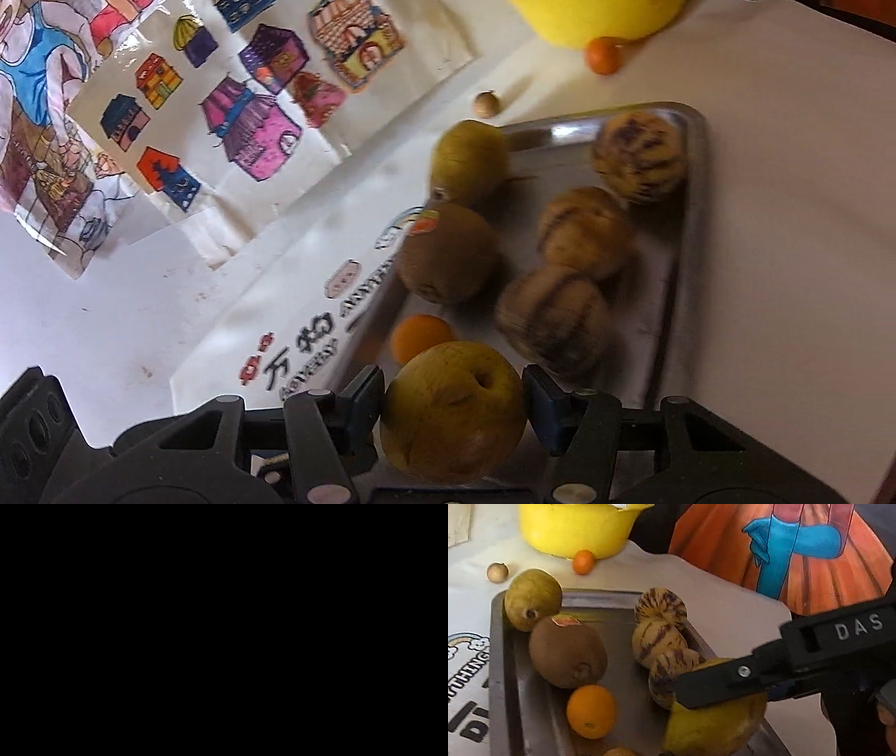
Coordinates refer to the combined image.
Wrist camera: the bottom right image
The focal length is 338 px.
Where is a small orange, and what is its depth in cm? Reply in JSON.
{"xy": [591, 710], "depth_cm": 20.6}
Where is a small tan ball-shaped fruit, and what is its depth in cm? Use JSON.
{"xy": [497, 572], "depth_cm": 36.5}
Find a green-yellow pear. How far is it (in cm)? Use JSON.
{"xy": [532, 598], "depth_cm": 27.2}
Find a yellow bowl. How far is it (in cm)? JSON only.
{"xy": [576, 523], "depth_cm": 40.4}
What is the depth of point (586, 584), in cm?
41.8
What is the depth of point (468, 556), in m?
0.419
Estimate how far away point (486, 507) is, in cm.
42.3
